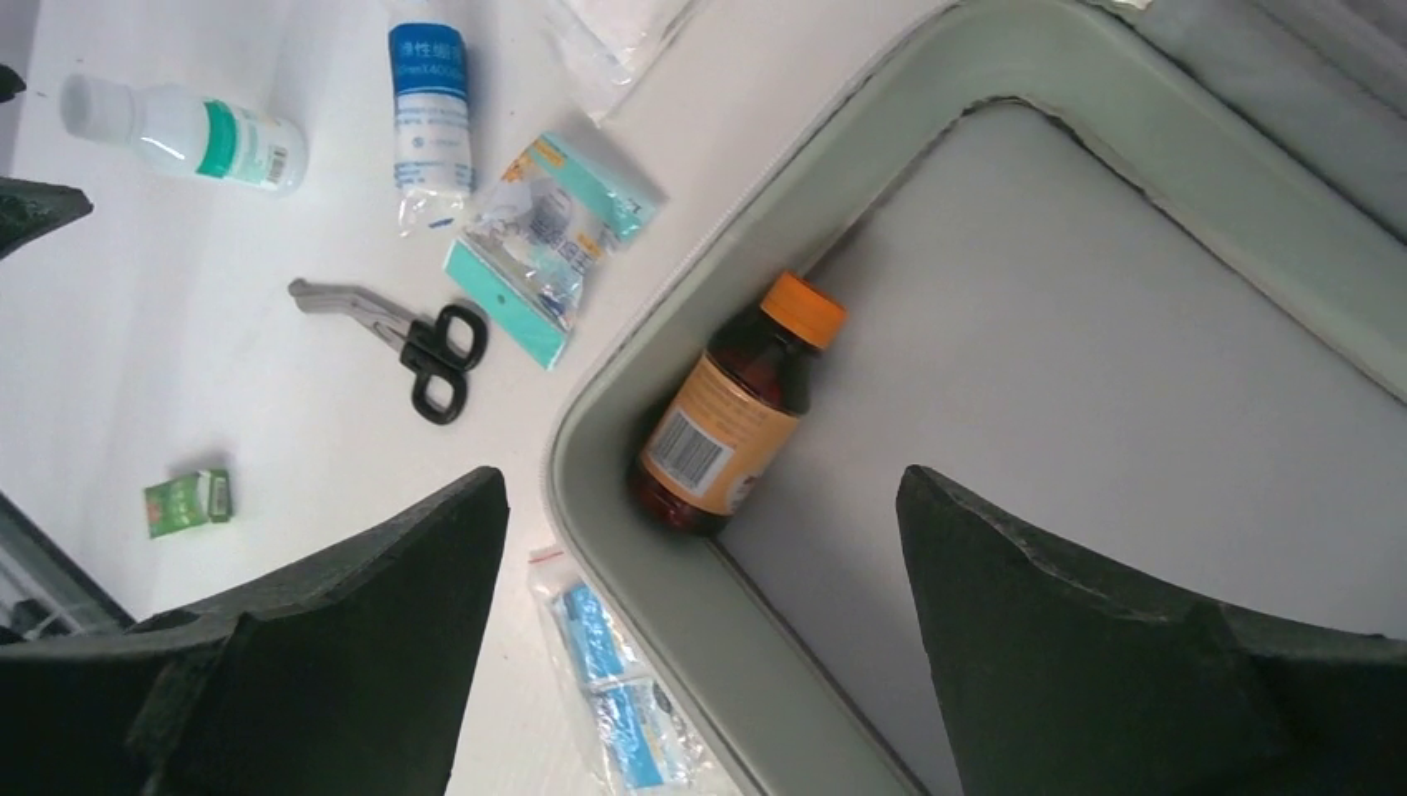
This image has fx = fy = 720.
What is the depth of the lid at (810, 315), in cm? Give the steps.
Physical size ≈ 2.7 cm
Edges: (772, 289), (837, 333)
Size in pixels = √((837 − 772)² + (333 − 289)²) = 78 px
Depth = focal length × physical size ÷ size in pixels = 720 × 2.7 ÷ 78 = 24.9 cm
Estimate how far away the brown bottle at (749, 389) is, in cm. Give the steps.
Physical size ≈ 9.9 cm
Edges: (665, 521), (813, 289)
Size in pixels = √((813 − 665)² + (521 − 289)²) = 275 px
Depth = focal length × physical size ÷ size in pixels = 720 × 9.9 ÷ 275 = 25.9 cm
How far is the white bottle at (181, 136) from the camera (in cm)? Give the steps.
Physical size ≈ 4.1 cm
Edges: (170, 173), (195, 94)
Size in pixels = √((195 − 170)² + (173 − 94)²) = 83 px
Depth = focal length × physical size ÷ size in pixels = 720 × 4.1 ÷ 83 = 35.6 cm
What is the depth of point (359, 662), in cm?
8.5
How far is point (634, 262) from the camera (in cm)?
31.8
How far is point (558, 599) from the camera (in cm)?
33.8
